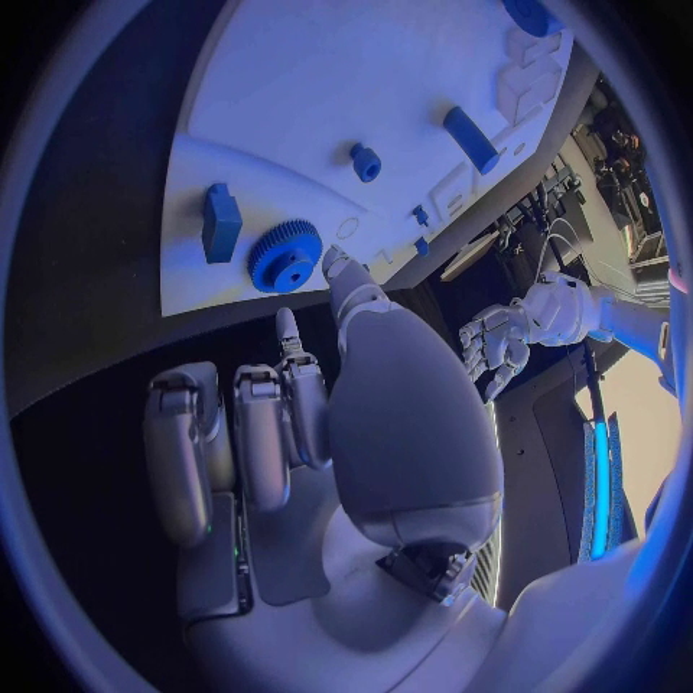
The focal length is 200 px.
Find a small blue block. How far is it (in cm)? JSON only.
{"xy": [223, 215], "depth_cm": 6.6}
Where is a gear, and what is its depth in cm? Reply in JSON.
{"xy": [282, 260], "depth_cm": 12.9}
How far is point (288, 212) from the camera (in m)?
0.115
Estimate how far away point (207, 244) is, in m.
0.074
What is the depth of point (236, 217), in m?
0.069
